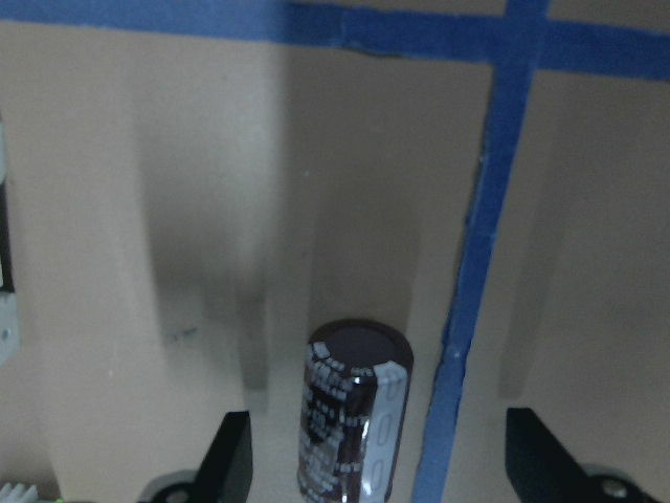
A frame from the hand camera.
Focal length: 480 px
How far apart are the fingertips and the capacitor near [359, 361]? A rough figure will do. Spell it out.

Four centimetres.

